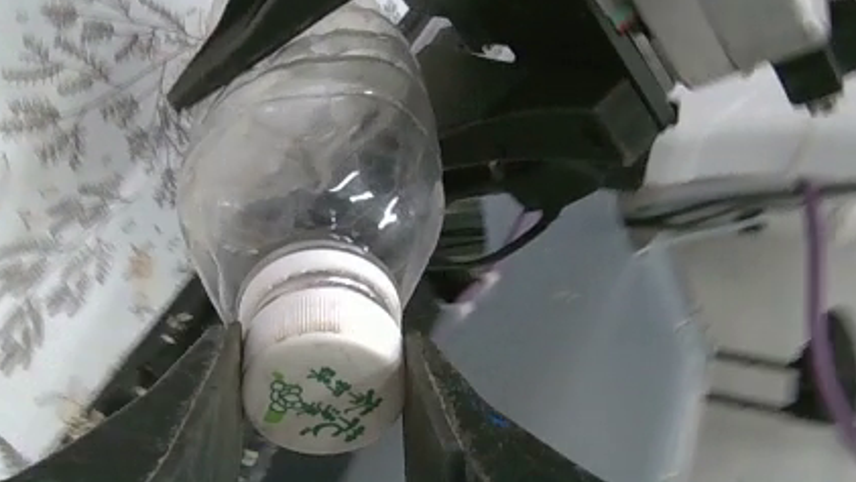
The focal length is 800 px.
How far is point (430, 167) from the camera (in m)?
0.191
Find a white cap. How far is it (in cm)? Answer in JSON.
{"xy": [318, 308], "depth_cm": 13.8}
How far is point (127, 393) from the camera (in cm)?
31.8
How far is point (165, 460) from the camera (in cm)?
8.6
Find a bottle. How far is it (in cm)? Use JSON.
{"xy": [310, 192], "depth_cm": 16.8}
